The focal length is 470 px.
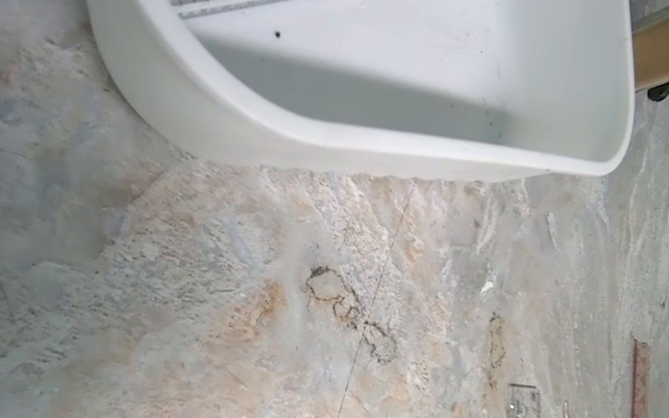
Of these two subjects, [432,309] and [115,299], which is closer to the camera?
[115,299]

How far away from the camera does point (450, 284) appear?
9.34 inches

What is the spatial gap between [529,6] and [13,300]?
0.277 metres

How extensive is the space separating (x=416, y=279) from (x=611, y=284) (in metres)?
0.212

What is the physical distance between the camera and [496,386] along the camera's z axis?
0.248 meters

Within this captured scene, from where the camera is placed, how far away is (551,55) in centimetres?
27.0

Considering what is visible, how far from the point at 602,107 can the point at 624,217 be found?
169 mm

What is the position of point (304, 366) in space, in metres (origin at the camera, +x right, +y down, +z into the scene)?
(-0.012, 0.059, 0.179)

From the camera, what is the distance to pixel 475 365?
0.789 ft

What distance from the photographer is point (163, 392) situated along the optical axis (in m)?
0.148

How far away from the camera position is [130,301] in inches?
5.82

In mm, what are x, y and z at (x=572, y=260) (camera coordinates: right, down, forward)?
(163, 34, 314)

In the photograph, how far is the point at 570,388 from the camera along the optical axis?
0.961 feet

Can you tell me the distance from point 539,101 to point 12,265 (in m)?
0.257

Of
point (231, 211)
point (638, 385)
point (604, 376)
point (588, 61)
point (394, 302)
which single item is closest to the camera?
point (231, 211)

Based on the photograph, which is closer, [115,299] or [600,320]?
[115,299]

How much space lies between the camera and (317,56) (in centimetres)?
20.6

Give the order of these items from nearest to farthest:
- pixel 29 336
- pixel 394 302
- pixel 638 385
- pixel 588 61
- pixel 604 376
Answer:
pixel 29 336 → pixel 394 302 → pixel 588 61 → pixel 604 376 → pixel 638 385

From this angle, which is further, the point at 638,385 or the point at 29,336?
the point at 638,385

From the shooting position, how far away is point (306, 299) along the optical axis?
0.185 meters

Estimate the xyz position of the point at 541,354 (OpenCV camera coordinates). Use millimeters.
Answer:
(130, 85, 279)

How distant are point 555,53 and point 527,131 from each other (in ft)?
0.129

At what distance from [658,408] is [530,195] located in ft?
0.789
